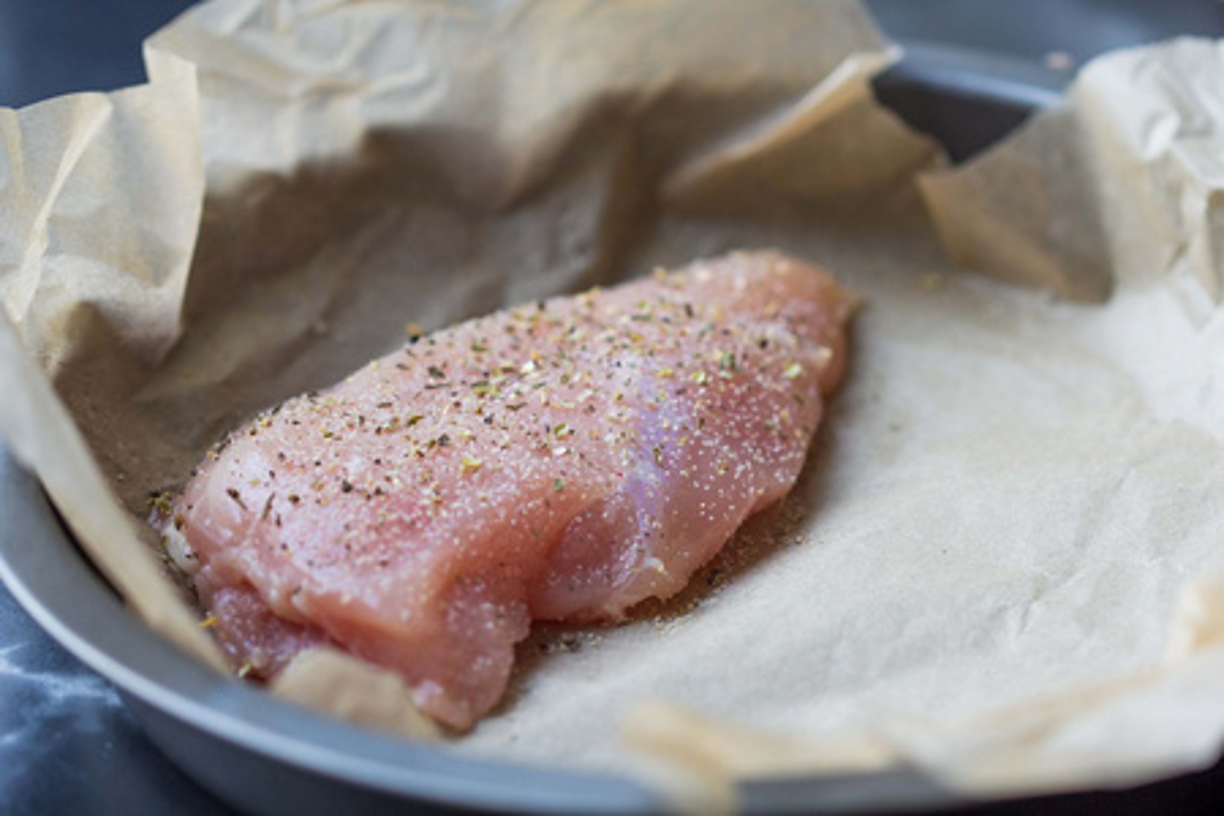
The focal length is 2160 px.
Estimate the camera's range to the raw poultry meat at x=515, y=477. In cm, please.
47.9 cm

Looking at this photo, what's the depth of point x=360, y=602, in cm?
44.7 cm

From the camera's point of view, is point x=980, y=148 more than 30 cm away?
Yep

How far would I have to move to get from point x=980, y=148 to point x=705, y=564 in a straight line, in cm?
19.5 cm

